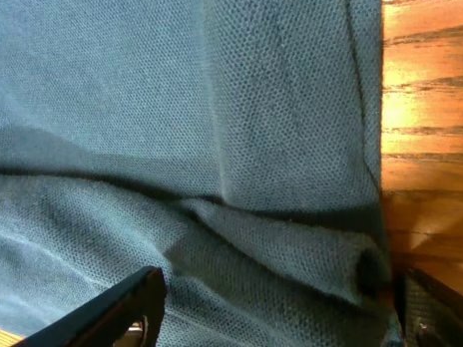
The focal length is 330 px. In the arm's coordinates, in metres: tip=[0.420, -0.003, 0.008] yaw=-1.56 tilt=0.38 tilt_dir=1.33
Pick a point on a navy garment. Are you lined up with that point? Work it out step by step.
Navy garment: at (171, 106)
Where the gripper would land: (279, 284)
Offset right in the image: about -0.043 m
Offset up in the image: about 0.047 m
Image right, in the arm's axes = (cos(yaw), sin(yaw)) = (cos(-1.56), sin(-1.56)) = (0.011, -1.000)
Image up, in the arm's axes = (-sin(yaw), cos(yaw)) = (1.000, 0.011)
Move = offset right * image right + offset up * image up = -0.043 * (0.011, -1.000) + 0.047 * (1.000, 0.011) = (0.047, 0.044) m
Goal = tip + move = (0.420, -0.003) + (0.047, 0.044) = (0.467, 0.041) m
Distance to move = sqrt(0.047^2 + 0.044^2) = 0.064 m
Lined up (within 0.02 m)? 0.064 >= 0.02, so no
